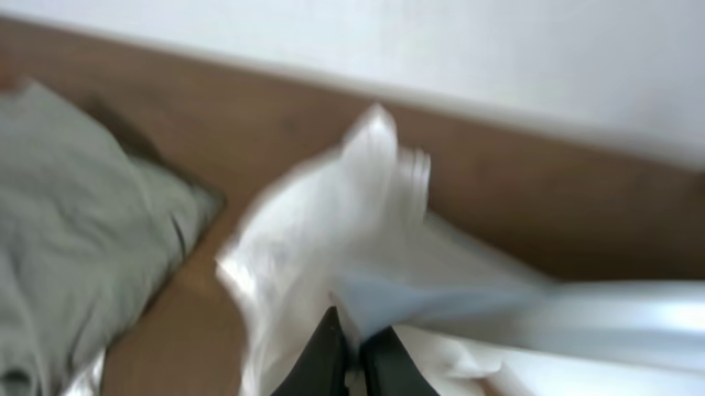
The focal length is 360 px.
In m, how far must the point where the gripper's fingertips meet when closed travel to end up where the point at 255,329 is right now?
0.303

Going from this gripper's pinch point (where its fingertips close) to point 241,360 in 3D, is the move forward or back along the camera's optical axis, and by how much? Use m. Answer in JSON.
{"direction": "forward", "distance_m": 0.262}

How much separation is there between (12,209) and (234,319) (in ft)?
0.737

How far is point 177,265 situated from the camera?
0.383 metres

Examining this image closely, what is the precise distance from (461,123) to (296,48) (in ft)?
0.898

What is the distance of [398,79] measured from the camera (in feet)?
1.788

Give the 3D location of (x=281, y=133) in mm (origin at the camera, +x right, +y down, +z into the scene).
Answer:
(-104, -91, 501)

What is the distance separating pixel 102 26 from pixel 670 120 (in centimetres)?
87.2

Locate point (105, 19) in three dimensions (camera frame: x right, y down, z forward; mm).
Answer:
(-371, -266, 524)

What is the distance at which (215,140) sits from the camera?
18.93 inches

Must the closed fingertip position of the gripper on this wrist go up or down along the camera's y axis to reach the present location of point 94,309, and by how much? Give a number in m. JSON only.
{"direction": "down", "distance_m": 0.064}

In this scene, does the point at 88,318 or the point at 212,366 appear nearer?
the point at 88,318

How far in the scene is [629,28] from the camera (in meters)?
0.427

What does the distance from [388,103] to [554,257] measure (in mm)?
322

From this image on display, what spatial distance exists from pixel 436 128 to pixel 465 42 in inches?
4.98

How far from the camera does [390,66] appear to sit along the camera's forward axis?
52.7cm

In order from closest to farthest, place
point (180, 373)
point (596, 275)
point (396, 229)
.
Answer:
point (180, 373), point (396, 229), point (596, 275)

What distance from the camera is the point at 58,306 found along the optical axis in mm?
298

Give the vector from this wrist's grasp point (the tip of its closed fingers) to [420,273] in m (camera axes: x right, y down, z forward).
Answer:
(0.072, 0.049, 0.300)

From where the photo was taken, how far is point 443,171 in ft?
1.670

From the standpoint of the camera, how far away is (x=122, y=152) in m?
0.378

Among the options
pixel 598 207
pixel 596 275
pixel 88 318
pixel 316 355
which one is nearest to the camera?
pixel 316 355

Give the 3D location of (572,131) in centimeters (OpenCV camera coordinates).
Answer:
(35.7, -11.1, 58.4)

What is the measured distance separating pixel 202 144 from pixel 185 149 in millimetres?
21

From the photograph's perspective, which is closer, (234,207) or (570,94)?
(234,207)

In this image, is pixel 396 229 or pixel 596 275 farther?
pixel 596 275

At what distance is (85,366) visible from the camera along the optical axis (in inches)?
12.51
